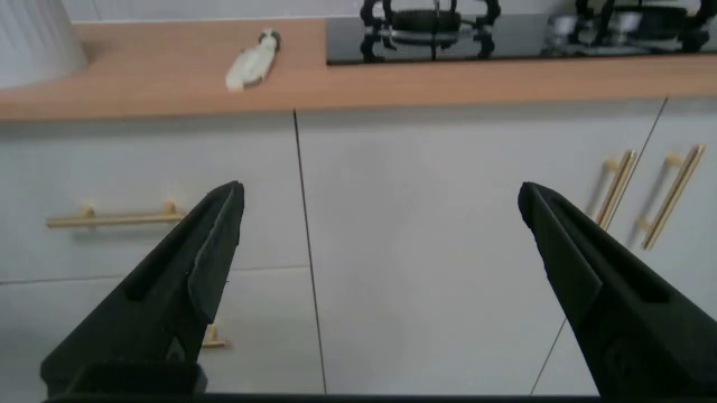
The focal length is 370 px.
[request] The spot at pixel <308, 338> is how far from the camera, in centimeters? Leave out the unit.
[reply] 60.2
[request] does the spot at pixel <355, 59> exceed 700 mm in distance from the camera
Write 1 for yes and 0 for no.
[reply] 0
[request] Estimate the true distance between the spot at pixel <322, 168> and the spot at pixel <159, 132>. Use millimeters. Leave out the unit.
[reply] 170
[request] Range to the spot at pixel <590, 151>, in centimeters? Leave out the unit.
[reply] 43.2
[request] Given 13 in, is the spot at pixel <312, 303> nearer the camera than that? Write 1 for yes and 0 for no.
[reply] 0
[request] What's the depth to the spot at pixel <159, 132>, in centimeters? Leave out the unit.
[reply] 37.1
